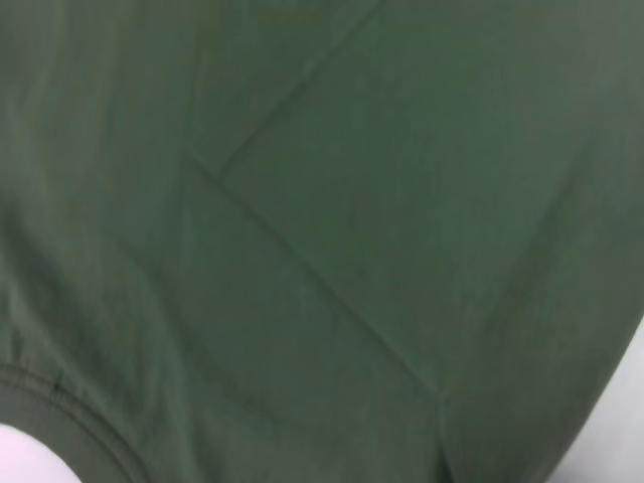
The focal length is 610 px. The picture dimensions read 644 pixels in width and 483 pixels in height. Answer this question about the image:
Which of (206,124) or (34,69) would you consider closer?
(206,124)

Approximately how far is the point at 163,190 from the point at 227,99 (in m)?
0.048

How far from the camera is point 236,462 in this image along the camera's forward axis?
23.8cm

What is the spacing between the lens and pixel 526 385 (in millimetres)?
203

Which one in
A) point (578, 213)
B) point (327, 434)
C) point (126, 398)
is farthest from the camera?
point (126, 398)

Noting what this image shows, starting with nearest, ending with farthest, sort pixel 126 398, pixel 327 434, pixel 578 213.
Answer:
1. pixel 578 213
2. pixel 327 434
3. pixel 126 398

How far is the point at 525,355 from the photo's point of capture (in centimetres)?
20.4

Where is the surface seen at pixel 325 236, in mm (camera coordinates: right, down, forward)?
(-1, -3, 232)

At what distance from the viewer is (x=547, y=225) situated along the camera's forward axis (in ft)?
0.667

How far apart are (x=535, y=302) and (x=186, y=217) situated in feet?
0.464

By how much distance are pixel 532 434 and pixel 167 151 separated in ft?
0.590

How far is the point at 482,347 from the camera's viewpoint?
0.209 meters

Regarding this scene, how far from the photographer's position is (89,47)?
281mm

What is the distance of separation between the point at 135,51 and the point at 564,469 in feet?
0.776

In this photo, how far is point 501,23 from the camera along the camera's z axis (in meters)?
0.213

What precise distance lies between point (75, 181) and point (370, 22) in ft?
0.489

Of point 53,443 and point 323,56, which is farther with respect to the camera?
point 53,443

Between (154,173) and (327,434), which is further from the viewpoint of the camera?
(154,173)

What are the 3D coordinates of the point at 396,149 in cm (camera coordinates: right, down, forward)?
(2.5, -3.5, 22.4)

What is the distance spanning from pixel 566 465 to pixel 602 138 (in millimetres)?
106

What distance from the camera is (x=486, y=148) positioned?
8.34 inches

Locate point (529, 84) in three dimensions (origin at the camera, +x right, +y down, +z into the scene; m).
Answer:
(0.068, -0.054, 0.208)

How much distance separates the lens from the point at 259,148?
9.65 inches
